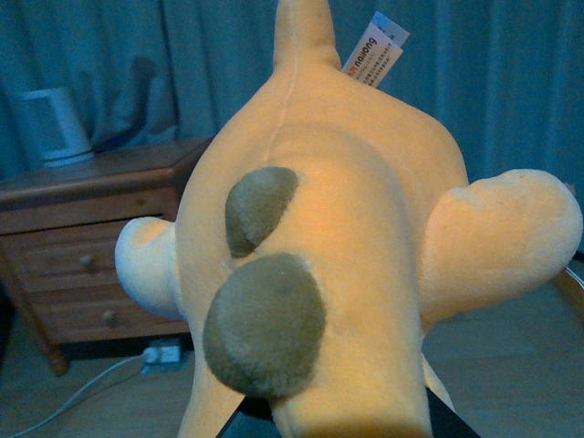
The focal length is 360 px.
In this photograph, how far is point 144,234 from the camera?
158 millimetres

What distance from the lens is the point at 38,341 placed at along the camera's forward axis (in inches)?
37.00

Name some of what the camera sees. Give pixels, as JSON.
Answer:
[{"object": "pale cable", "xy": [80, 390]}]

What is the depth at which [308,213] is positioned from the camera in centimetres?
6.8

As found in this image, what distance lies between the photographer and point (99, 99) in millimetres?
990

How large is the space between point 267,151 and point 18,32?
1180 millimetres

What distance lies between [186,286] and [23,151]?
1198 mm

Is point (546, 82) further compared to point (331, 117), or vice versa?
point (546, 82)

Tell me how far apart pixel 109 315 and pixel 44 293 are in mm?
169

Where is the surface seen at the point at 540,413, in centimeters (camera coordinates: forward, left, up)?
(67.9, -46.9, -36.1)

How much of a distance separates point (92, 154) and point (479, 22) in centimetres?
109.9

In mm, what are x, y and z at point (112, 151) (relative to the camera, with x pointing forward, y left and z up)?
(1071, 532, 214)

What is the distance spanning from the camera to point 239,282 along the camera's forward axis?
0.196ft

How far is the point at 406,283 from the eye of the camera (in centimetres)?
7.1

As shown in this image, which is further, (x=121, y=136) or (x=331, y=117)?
(x=121, y=136)

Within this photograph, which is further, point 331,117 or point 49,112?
point 49,112

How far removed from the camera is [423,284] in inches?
4.44

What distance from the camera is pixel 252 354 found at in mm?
52
